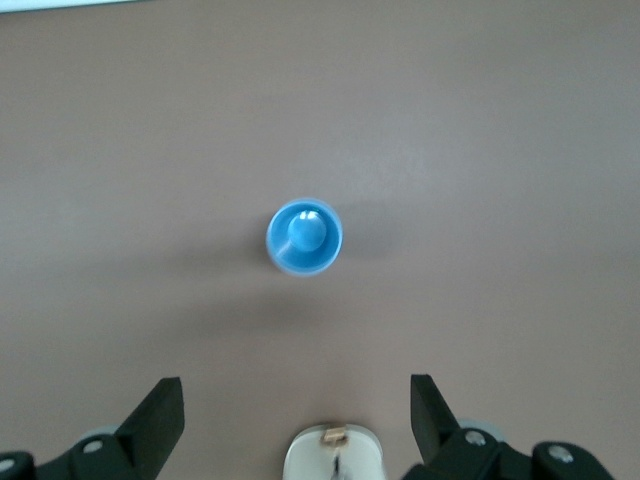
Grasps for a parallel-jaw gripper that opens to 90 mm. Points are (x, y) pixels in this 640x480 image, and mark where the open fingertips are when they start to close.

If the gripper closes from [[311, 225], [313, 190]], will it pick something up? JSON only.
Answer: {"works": true}

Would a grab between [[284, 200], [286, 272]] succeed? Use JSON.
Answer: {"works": true}

